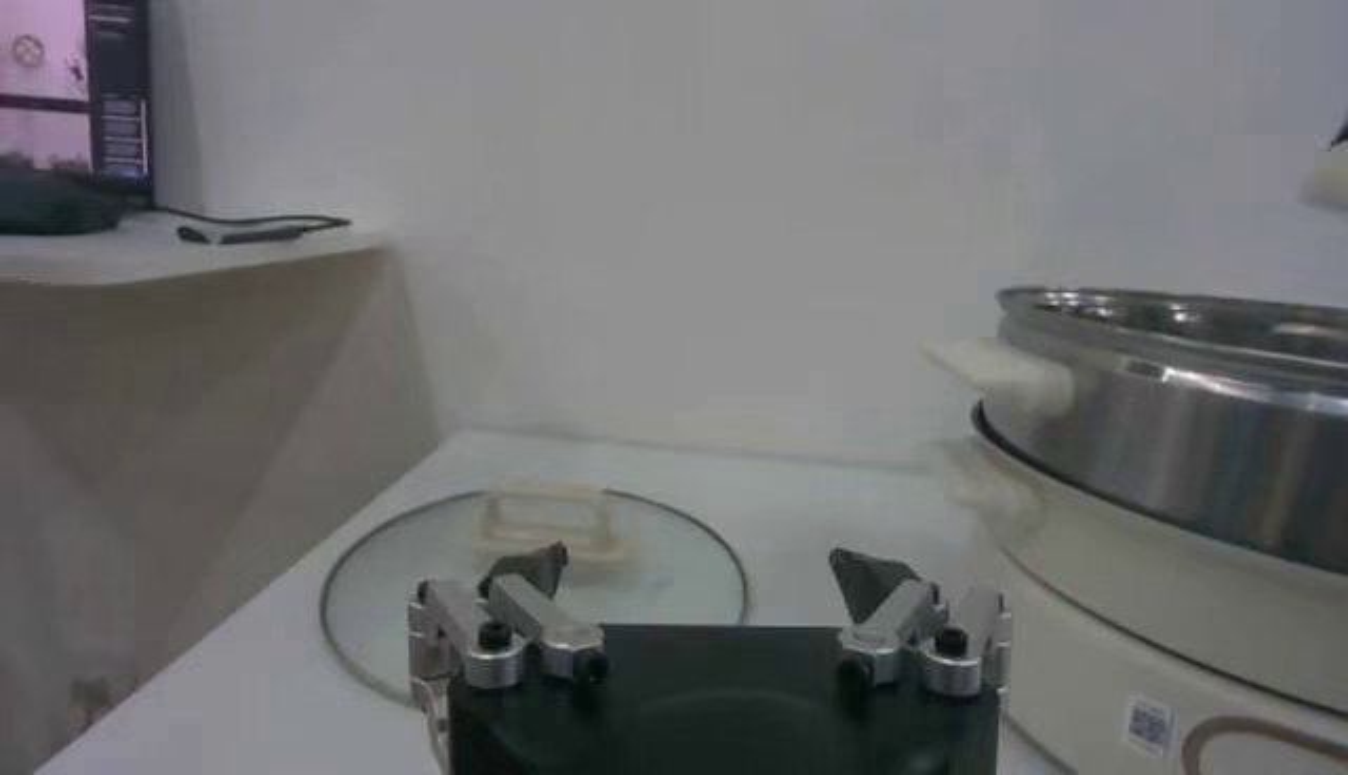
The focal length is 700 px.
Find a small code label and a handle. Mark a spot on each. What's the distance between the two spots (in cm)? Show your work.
Small code label: pixel (1148, 719), depth ≈ 28.6 cm
Handle: pixel (1022, 380), depth ≈ 31.3 cm
Gap across the image ≈ 14.7 cm
Depth gap = 31.3 - 28.6 = 2.7 cm
Distance = √(gap across the image² + depth gap²) = √(14.7² + 2.7²) = 14.9 cm
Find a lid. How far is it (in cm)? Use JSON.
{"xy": [653, 571], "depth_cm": 49.8}
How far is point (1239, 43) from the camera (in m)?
0.60
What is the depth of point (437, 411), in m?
0.76
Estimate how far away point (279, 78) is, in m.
0.69
